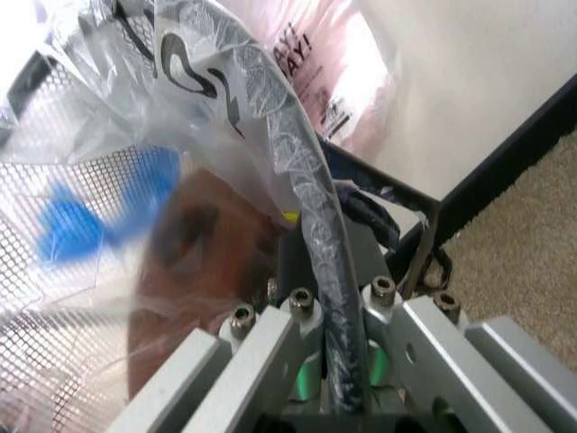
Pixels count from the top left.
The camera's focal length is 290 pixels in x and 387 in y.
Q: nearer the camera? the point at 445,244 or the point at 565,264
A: the point at 565,264
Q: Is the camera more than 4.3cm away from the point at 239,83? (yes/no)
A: yes
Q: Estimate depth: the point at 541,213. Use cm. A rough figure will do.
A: 35cm
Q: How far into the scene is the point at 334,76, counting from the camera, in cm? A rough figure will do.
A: 31cm
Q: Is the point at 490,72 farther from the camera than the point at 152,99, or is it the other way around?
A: the point at 490,72
